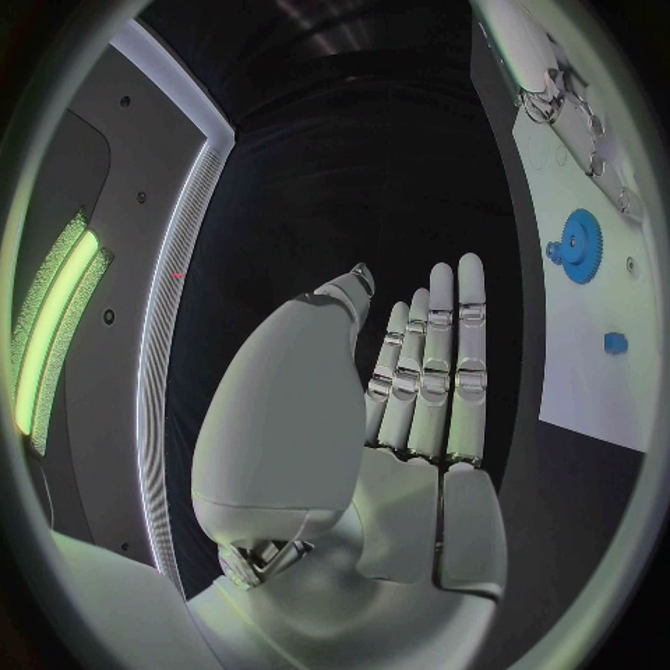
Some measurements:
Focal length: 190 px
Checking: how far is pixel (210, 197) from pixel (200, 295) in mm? 619
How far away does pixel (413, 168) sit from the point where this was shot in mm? 597
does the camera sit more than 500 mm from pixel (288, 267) Yes
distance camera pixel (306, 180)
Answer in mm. 741
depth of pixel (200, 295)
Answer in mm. 865
